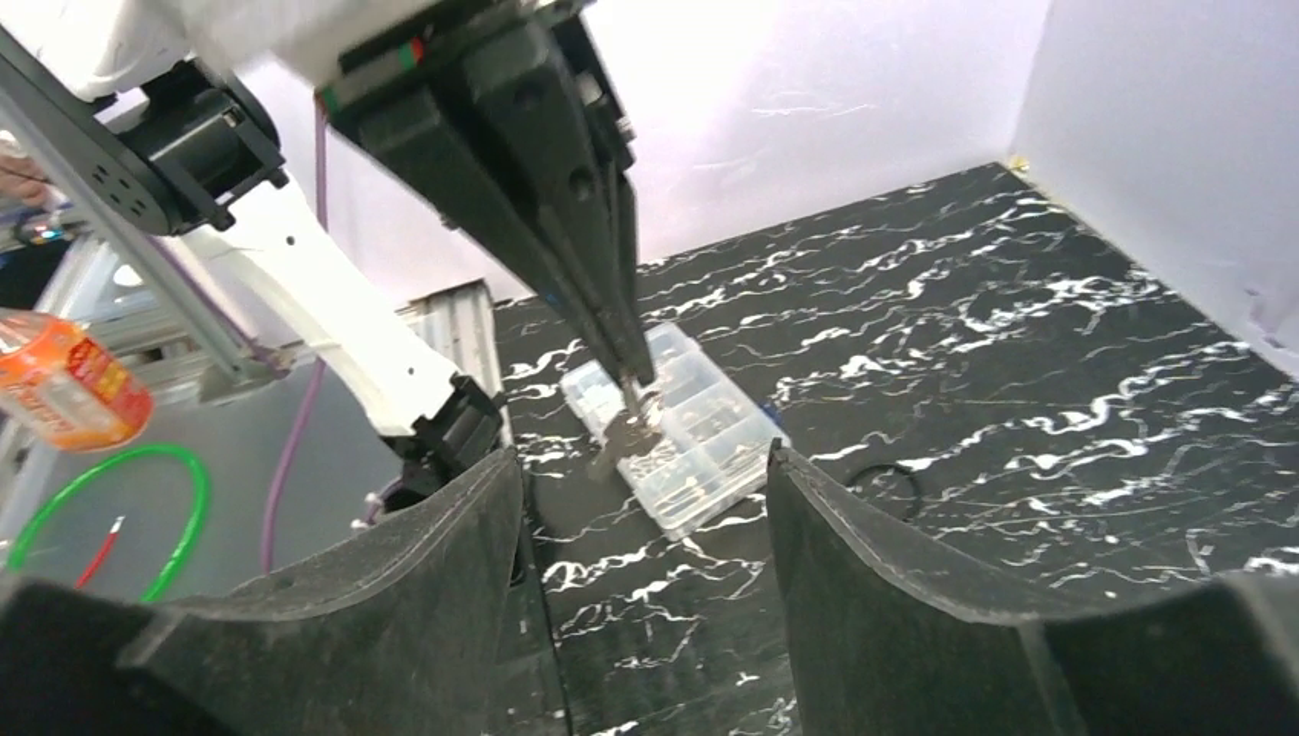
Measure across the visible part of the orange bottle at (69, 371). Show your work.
Real span: about 10.9 cm
Endpoints: (34, 429), (89, 339)
Span in the image = sqrt((89 - 34)^2 + (429 - 339)^2) = 105 px
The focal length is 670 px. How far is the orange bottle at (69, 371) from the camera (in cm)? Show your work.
Distance from the camera = focal length * real span / span in the image = 670 * 10.9 / 105 = 69.6 cm
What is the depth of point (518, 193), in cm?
19.3
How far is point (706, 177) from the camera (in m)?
0.821
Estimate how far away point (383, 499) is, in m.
0.642
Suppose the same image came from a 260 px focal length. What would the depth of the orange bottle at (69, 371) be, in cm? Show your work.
Distance from the camera = focal length * real span / span in the image = 260 * 10.9 / 105 = 27.0 cm
